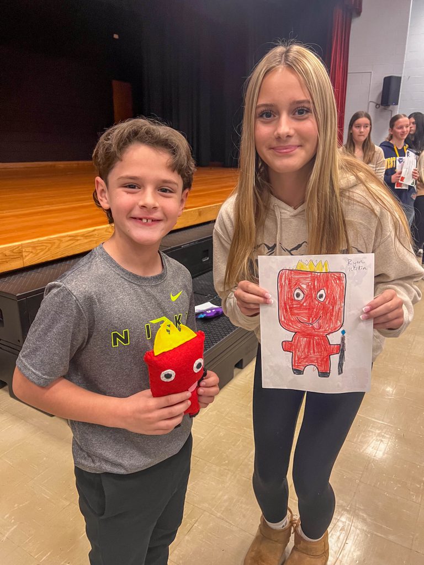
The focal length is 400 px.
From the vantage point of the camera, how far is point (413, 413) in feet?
5.74

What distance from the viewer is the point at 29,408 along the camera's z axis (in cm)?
171

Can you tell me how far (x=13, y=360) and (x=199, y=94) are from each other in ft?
19.1

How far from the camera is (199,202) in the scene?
9.89ft

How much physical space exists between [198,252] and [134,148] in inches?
71.1

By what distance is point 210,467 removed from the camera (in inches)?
55.9

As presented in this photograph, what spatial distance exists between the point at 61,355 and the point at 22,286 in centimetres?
111

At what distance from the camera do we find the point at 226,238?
0.93m

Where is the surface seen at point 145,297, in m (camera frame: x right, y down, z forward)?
(-0.11, 0.03, 0.68)

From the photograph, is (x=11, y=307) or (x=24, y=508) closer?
(x=24, y=508)

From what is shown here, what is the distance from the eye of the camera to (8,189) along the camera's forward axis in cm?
341

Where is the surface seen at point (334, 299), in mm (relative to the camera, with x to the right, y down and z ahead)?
(244, 34, 794)

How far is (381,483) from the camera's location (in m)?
1.38

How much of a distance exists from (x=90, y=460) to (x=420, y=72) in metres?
6.81

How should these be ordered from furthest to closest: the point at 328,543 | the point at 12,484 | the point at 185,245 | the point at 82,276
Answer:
the point at 185,245
the point at 12,484
the point at 328,543
the point at 82,276

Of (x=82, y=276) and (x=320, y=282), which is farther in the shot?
(x=320, y=282)

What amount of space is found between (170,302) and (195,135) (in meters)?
6.41

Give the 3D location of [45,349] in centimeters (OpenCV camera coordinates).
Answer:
(-25, 10, 60)

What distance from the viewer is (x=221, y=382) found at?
1.89 meters

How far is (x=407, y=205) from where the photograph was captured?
10.6 ft

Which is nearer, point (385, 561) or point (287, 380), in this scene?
point (287, 380)

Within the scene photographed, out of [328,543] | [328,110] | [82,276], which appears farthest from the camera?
[328,543]

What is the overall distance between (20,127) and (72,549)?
544 centimetres
